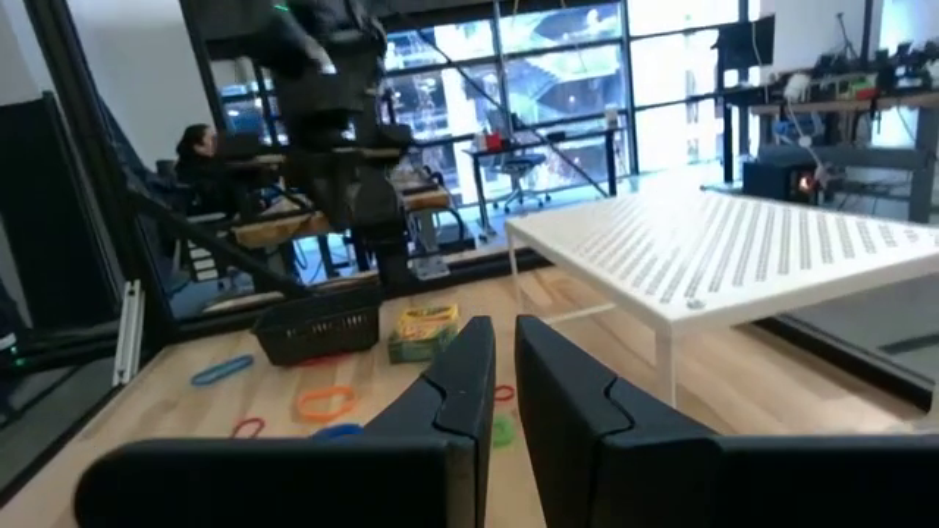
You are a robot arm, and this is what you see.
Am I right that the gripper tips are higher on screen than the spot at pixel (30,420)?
yes
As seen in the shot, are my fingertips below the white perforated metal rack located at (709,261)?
yes
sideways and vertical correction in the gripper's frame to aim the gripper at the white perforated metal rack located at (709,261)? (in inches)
right: 6.0 and down: 2.2
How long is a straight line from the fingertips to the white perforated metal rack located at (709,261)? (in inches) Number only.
10.3
